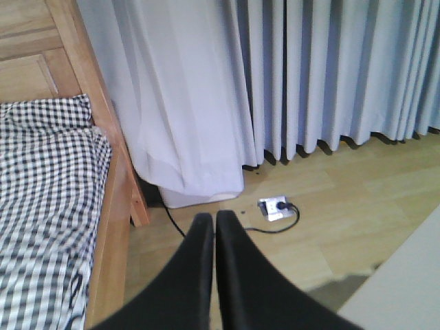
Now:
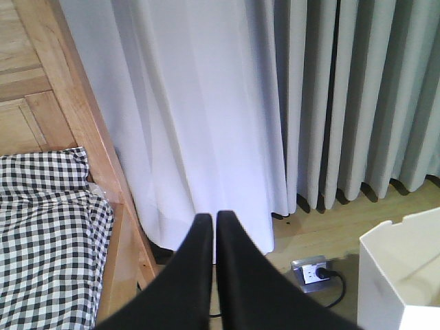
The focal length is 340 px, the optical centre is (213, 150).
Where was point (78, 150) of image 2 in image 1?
[83, 97]
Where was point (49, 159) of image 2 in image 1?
[60, 104]
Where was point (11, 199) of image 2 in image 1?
[32, 132]
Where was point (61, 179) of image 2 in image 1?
[70, 119]
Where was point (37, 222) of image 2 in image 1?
[55, 143]
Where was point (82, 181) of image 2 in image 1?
[86, 121]
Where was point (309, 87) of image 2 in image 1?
[268, 55]
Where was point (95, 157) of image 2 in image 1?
[96, 103]
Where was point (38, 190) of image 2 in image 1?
[52, 127]
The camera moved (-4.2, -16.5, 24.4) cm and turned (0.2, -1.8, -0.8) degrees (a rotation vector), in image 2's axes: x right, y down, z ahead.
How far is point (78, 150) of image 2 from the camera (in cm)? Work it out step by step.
Same point in image 1: (83, 97)
Lens distortion: small
Without the rotation = (83, 97) rotated by (-0.2, 1.8, 0.8) degrees = (96, 97)
Shift in y = 97 - 150 = -53 px
Pixels from centre = 97 - 150 = -53 px
Depth = (focal length · move down - pixels from centre · move ahead) / shift = (340 · (-16.5) - (-53) · 24.4) / (-53) = (-5610 - (-1293.2)) / (-53) = -4316.8 / (-53) = 81.4 cm
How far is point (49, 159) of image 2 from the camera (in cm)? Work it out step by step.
Same point in image 1: (60, 104)
Lens distortion: small
Without the rotation = (60, 104) rotated by (-0.2, 1.8, 0.8) degrees = (73, 104)
Shift in y = 104 - 159 = -55 px
Pixels from centre = 104 - 150 = -46 px
Depth = (focal length · move down - pixels from centre · move ahead) / shift = (340 · (-16.5) - (-46) · 24.4) / (-55) = (-5610 - (-1122.4)) / (-55) = -4487.6 / (-55) = 81.6 cm
